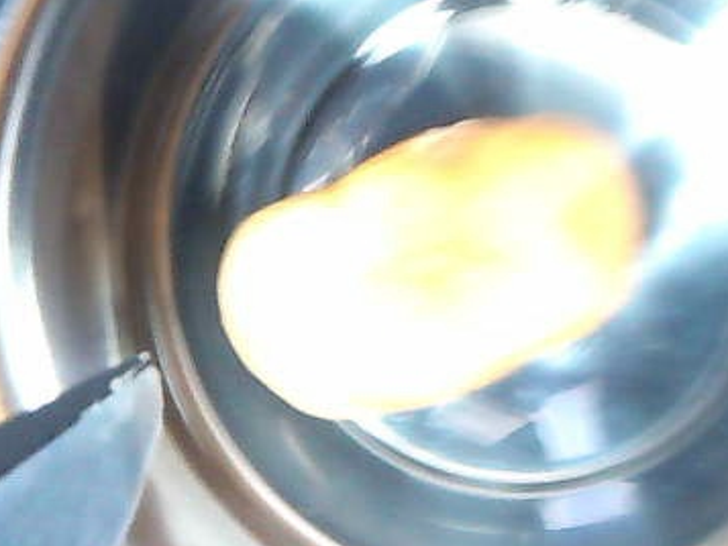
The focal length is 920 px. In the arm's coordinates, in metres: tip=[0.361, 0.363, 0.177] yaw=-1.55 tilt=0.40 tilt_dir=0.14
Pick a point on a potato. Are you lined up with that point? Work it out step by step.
Potato: at (386, 290)
Where the gripper would land: (506, 339)
Offset right in the picture ≈ -0.025 m
Offset up in the picture ≈ 0.010 m
Picture right, in the arm's axes = (cos(yaw), sin(yaw)) = (cos(-1.55), sin(-1.55)) = (0.021, -1.000)
Picture up, in the arm's axes = (-sin(yaw), cos(yaw)) = (1.000, 0.021)
Move = offset right × picture right + offset up × picture up = -0.025 × (0.021, -1.000) + 0.010 × (1.000, 0.021) = (0.009, 0.025) m
New position = tip + move = (0.361, 0.363) + (0.009, 0.025) = (0.370, 0.388) m
Distance to move = √(0.009² + 0.025²) = 0.027 m
Lined up (within 0.02 m)? 0.027 ≥ 0.02, so no
